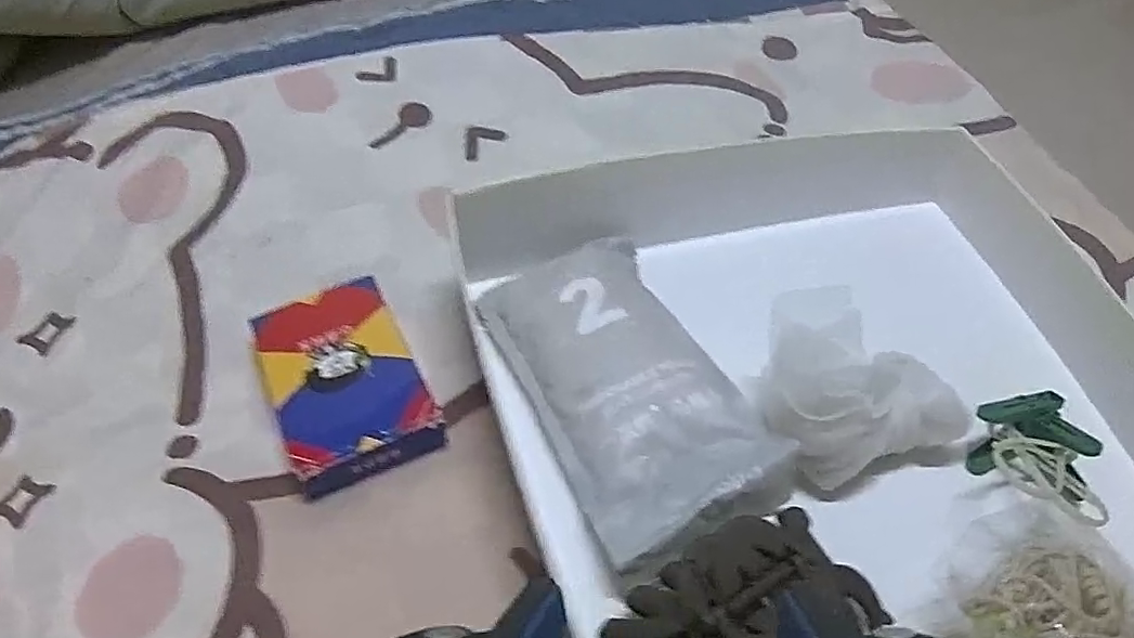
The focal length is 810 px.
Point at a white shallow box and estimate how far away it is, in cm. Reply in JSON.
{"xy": [964, 278], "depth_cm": 39.1}
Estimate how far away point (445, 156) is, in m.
0.394
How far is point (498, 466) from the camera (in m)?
0.298
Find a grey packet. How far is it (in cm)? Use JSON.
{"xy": [657, 440], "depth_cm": 28.8}
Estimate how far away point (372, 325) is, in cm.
31.3
